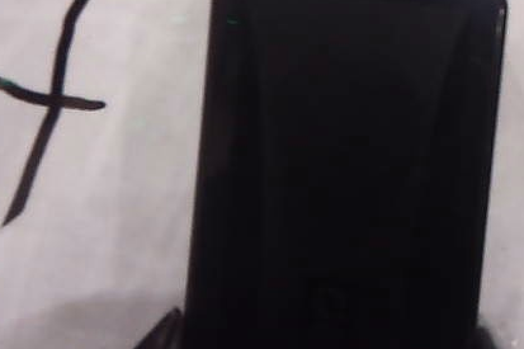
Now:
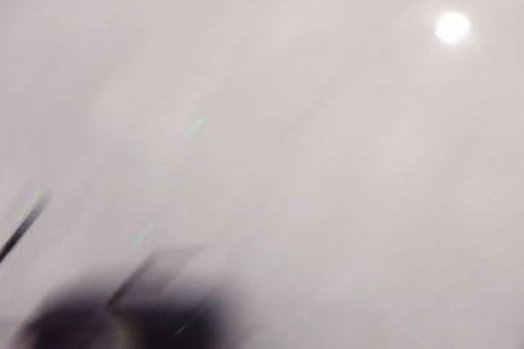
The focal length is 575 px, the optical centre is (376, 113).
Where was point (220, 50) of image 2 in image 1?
out of view
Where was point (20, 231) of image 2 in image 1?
out of view
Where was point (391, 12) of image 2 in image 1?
out of view
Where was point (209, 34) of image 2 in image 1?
out of view
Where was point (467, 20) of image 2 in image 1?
out of view
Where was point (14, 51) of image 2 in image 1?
out of view
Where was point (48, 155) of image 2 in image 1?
out of view
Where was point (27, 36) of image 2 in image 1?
out of view
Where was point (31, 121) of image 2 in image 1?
out of view
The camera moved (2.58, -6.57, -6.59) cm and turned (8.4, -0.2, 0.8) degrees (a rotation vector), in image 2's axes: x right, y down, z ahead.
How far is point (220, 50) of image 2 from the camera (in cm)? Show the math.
Match in image 1: out of view, so can't triangulate
Estimated depth ≈ 19.2 cm
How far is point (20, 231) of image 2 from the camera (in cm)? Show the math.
Match in image 1: out of view, so can't triangulate
Estimated depth ≈ 19.1 cm
